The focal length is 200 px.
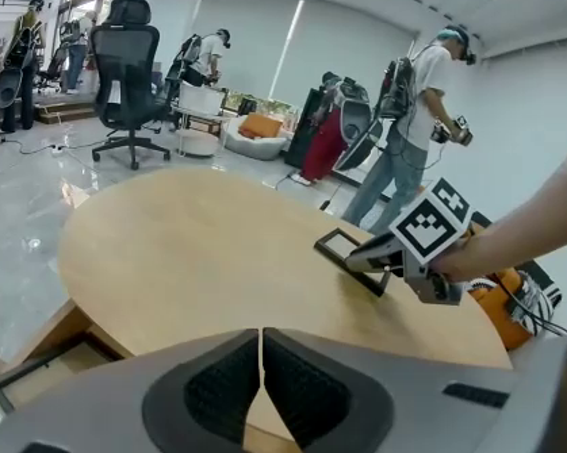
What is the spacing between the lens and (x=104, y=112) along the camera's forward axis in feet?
3.19

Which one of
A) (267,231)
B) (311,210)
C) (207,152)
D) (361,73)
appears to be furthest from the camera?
(361,73)

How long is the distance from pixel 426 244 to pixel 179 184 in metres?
0.45

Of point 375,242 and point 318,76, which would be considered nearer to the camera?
point 375,242

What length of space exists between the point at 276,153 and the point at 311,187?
0.74 m

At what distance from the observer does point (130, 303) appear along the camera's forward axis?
17.2cm

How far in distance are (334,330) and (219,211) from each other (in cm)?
28.4

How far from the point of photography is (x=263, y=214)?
1.404ft

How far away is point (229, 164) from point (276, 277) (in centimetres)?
193.7

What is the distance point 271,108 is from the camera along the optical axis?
300.9 cm

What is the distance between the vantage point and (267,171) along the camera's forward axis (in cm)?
223.4

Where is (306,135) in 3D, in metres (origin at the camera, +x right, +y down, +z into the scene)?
(0.315, -1.191, 2.584)

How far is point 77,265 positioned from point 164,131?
272.2 cm

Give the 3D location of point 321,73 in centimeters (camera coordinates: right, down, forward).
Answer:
(60.5, -226.4, 265.4)

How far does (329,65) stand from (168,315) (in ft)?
11.60

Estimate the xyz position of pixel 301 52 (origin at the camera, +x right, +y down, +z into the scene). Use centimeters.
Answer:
(32.1, -259.2, 253.8)

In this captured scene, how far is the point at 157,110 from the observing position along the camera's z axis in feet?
4.00

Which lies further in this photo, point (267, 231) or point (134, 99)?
point (134, 99)

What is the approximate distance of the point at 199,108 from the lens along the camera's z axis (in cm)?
149.2

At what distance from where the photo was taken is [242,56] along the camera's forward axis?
2.64 meters

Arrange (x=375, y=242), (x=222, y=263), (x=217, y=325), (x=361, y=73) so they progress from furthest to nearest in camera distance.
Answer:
1. (x=361, y=73)
2. (x=375, y=242)
3. (x=222, y=263)
4. (x=217, y=325)

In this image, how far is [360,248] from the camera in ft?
1.10

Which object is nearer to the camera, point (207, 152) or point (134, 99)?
point (134, 99)
